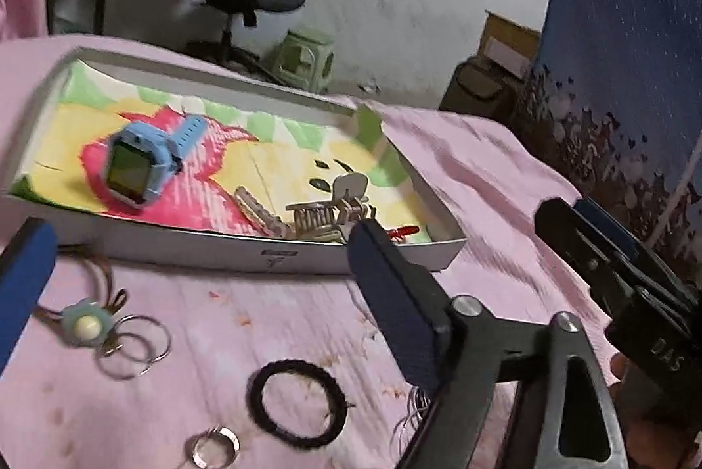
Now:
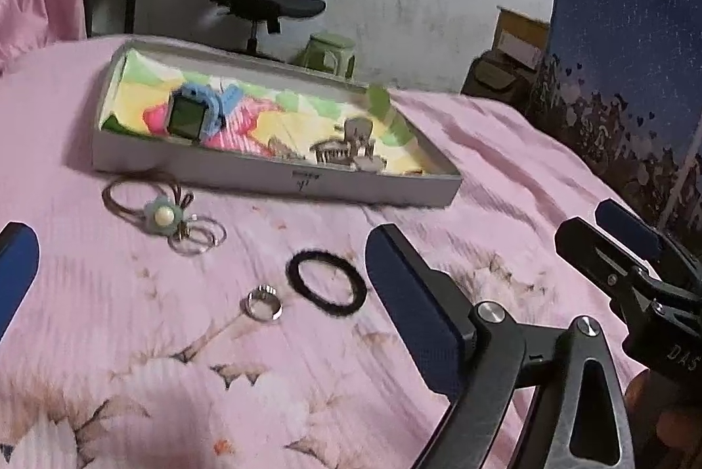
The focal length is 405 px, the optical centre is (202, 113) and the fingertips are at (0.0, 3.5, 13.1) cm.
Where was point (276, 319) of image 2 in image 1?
out of view
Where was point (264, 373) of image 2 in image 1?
out of view
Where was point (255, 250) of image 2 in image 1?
[209, 368]
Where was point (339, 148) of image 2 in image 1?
[322, 207]
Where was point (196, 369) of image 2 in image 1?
out of view
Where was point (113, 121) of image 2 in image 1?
[26, 186]
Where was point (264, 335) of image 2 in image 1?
out of view
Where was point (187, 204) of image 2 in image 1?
[120, 306]
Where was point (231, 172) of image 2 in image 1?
[183, 250]
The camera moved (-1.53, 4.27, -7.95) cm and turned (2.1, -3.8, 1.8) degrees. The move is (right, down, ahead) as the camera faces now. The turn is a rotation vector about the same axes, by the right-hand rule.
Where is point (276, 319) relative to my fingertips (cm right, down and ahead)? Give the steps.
In image 1: out of view, so can't triangulate
Estimated depth ≈ 19.2 cm
Right of the camera ≈ 3.9 cm
Down from the camera ≈ 10.9 cm
From the fingertips = (right, down, depth) - fingertips = (3.9, 10.9, 19.2) - (0.0, 3.5, 13.1) = (3.9, 7.4, 6.1) cm
Between the fingers? no
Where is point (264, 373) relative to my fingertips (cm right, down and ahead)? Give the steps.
In image 1: out of view, so can't triangulate
Estimated depth ≈ 15.3 cm
Right of the camera ≈ 2.8 cm
Down from the camera ≈ 11.7 cm
From the fingertips = (right, down, depth) - fingertips = (2.8, 11.7, 15.3) - (0.0, 3.5, 13.1) = (2.8, 8.2, 2.2) cm
Between the fingers? no
